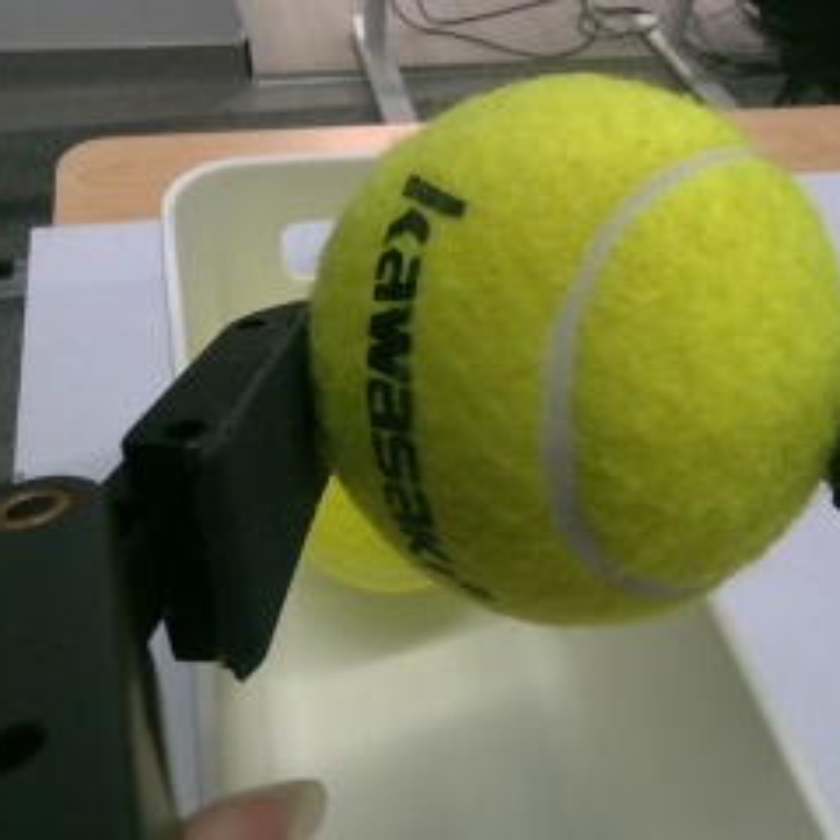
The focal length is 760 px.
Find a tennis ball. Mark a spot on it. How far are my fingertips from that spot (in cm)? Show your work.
Where the fingertips would meet: at (558, 387), depth ≈ 10.8 cm
Tennis ball: at (582, 320), depth ≈ 6.4 cm
Ahead = object depth - fingertip depth = 6.4 - 10.8 = -4.4 cm
Right of the fingertips ≈ 0.0 cm
Down from the fingertips ≈ -0.4 cm
Total distance = sqrt(ahead^2 + right^2 + down^2) = sqrt((-4.4)^2 + 0.0^2 + (-0.4)^2) = 4.4 cm
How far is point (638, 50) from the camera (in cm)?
201.9
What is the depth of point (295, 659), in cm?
21.7
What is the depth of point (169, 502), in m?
0.071
